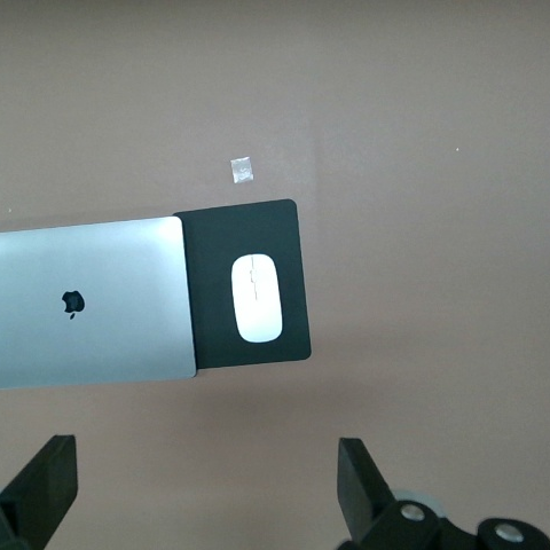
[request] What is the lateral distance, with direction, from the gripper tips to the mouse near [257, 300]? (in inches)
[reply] Right 1.4 inches
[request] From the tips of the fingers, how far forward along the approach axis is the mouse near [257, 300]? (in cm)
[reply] ~40.8 centimetres
